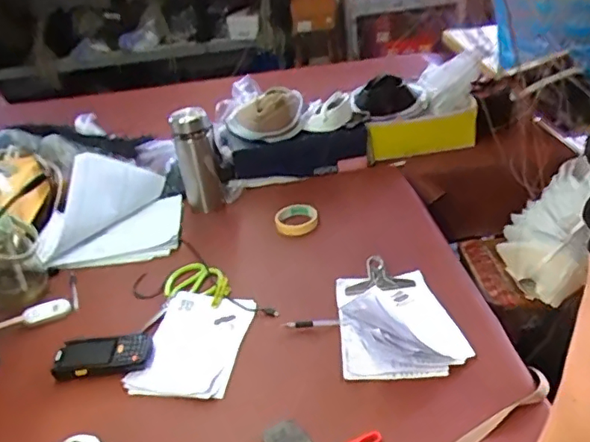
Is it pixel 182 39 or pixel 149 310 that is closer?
pixel 149 310

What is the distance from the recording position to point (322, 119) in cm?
119.9

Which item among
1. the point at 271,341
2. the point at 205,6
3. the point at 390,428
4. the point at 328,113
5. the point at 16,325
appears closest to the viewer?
the point at 390,428

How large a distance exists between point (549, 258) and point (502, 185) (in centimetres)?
29.9

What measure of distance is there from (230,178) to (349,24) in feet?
4.525

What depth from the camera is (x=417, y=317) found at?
2.828 ft

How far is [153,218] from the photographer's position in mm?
1273

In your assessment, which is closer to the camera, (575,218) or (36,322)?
(36,322)

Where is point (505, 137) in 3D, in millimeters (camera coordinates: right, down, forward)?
(487, -193, 1296)

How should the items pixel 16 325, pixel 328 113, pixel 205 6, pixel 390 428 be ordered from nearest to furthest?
pixel 390 428
pixel 16 325
pixel 328 113
pixel 205 6

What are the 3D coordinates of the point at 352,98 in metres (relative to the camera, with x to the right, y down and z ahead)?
(0.125, -0.268, 1.222)

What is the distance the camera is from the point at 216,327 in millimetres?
915

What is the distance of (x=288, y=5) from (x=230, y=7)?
0.237m

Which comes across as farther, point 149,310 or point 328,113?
point 328,113

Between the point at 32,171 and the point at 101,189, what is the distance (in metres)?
0.190

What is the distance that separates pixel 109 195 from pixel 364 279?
59.6 centimetres

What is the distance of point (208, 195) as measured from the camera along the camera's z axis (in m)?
1.220

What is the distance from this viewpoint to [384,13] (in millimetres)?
2446

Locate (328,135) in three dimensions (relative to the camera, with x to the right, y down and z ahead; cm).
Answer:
(7.1, -18.4, 120.3)

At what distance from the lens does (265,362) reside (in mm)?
843

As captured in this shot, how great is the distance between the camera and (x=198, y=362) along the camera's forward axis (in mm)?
849

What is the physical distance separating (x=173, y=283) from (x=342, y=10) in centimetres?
168.9

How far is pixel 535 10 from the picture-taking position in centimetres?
130.1
